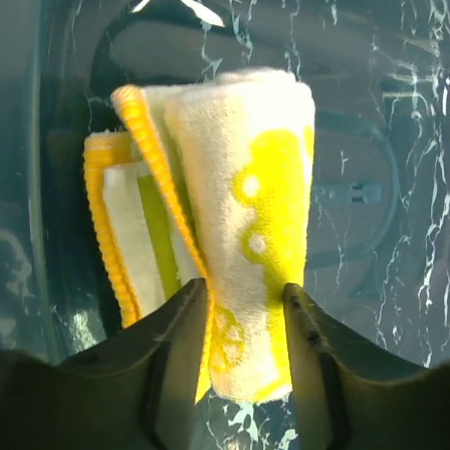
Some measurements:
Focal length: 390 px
- fingers to the towel located at [237, 132] forward along the gripper's pointing direction: 34 millimetres
